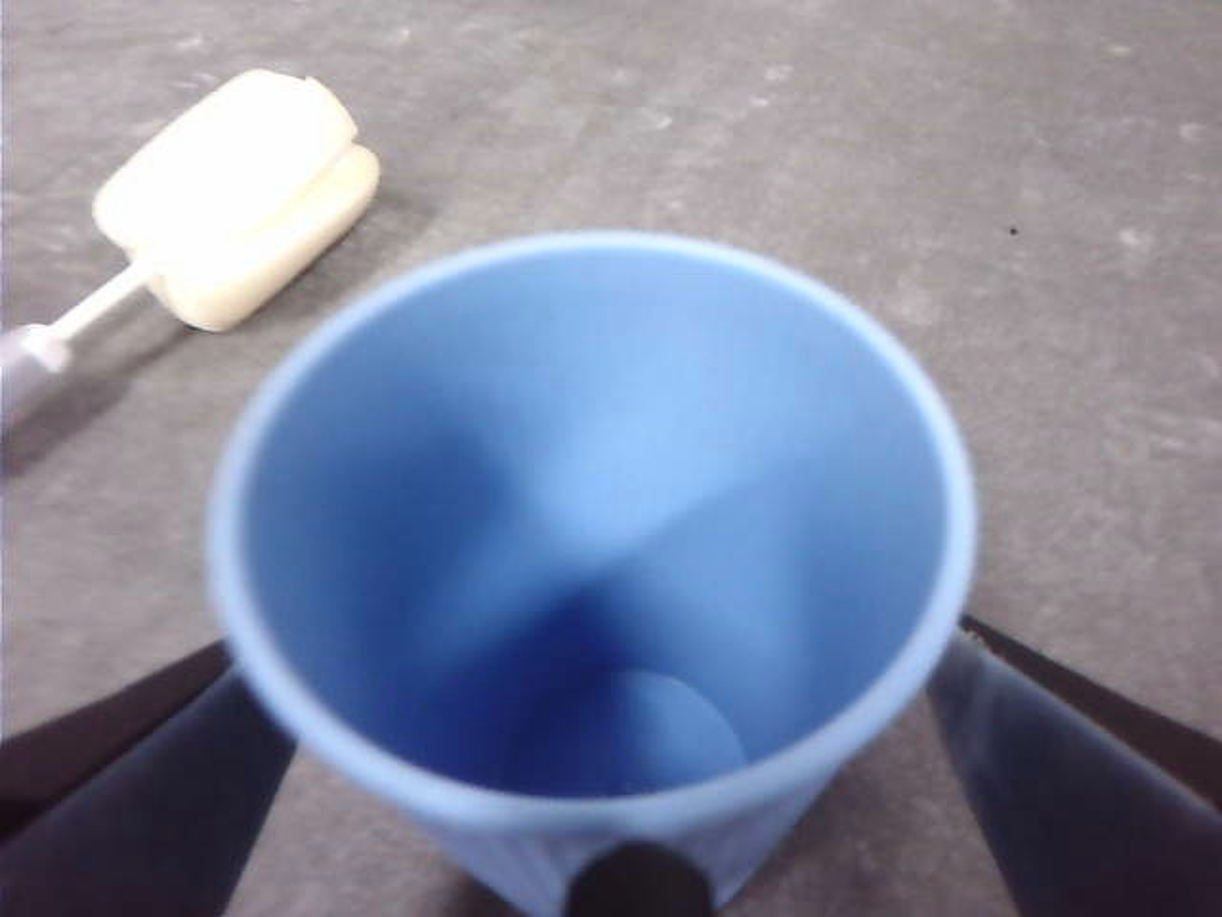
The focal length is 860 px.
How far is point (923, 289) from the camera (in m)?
0.281
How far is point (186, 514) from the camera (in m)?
0.229
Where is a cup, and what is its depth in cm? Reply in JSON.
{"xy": [592, 574], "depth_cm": 16.0}
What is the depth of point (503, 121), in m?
0.360
